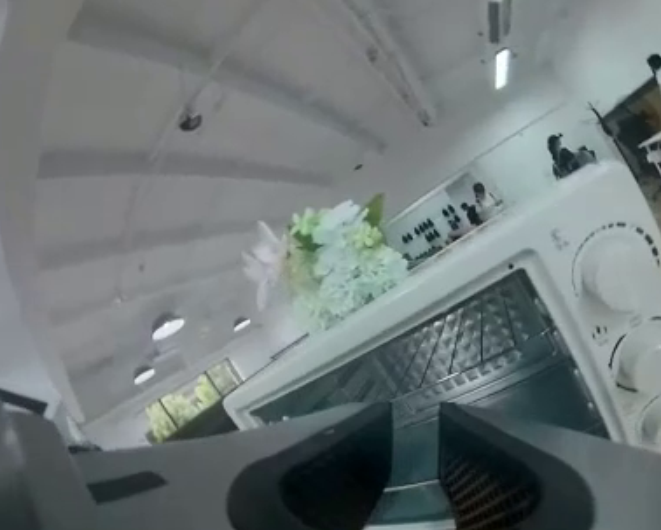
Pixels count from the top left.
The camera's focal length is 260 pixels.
The distance from the camera to pixel <403, 299> comes out to 0.156m.
The camera is separated from pixel <597, 60> by 1.969m.
Looking at pixel <294, 228> and pixel <180, 144>, the camera sits closer to pixel <294, 228>.
The distance between the lens and pixel <520, 366> is 0.326m.
From pixel <597, 60> to pixel <401, 107> it is 3.359m.
Comparing how far pixel <401, 107> and pixel <371, 221> are from the camera, the farther is pixel <401, 107>.
Pixel <180, 144> and pixel <371, 221> are 3.831m apart.
